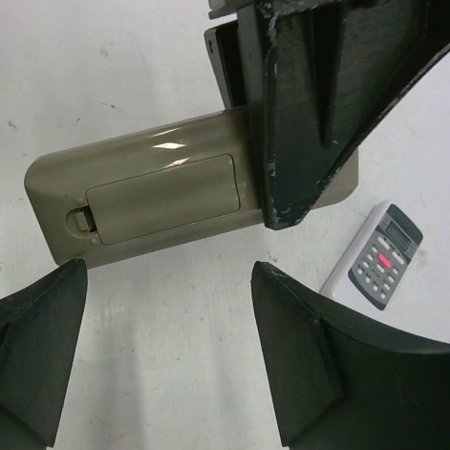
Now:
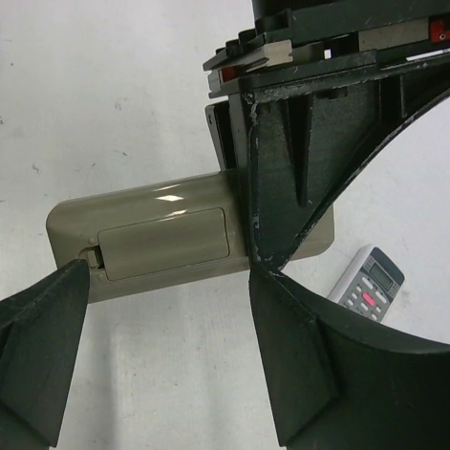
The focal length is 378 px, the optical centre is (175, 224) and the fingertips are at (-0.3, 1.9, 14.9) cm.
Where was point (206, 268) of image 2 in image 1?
[214, 225]
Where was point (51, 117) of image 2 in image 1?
[26, 65]
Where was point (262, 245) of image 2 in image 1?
[278, 195]
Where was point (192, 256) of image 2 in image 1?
[197, 213]
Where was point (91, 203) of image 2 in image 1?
[76, 157]
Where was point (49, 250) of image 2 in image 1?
[32, 216]
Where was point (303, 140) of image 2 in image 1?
[330, 66]
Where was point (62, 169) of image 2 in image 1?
[42, 125]
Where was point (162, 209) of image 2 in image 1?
[160, 159]
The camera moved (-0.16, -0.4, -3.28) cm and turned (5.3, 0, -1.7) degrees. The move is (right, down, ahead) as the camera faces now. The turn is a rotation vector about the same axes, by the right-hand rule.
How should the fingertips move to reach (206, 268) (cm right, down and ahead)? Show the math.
Match in image 1: (214, 225)
Lens distortion: small
With the camera's turn undone = (214, 225) rotated by (-5.3, 0, 1.7) degrees = (214, 261)
Disparity in x = 214 - 206 = 8 px, too small to triangulate
Depth ≈ 17.1 cm
Right of the camera = (x - centre x) * depth / focal length = (206 - 175) * 17.1 / 378 = 1.4 cm
Down from the camera = (y - centre y) * depth / focal length = (268 - 224) * 17.1 / 378 = 2.0 cm
Offset = (right, down, depth) - fingertips = (1.4, 2.0, 17.1) - (-0.3, 1.9, 14.9) = (1.7, 0.1, 2.2) cm
If I closed now, would that point be between the fingertips? maybe
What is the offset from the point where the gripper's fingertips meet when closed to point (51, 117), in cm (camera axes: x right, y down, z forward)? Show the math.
Match in image 1: (26, 65)
Lens distortion: small
With the camera's turn undone = (26, 65) rotated by (-5.3, 0, 1.7) degrees = (35, 101)
Disparity in x = 35 - 51 = -16 px
Pixels from centre = 35 - 175 = -140 px
Depth = (focal length * move right - pixels from centre * move ahead) / disparity = (378 * (-0.16) - (-140) * (-3.28)) / (-16) = (-60.48 - 459.2) / (-16) = -519.68 / (-16) = 32.5 cm
Right of the camera ≈ -10.8 cm
Down from the camera ≈ -9.3 cm
Offset = (right, down, depth) - fingertips = (-10.8, -9.3, 32.5) - (-0.3, 1.9, 14.9) = (-10.5, -11.2, 17.6) cm
If I closed now, would that point be between the fingertips? no
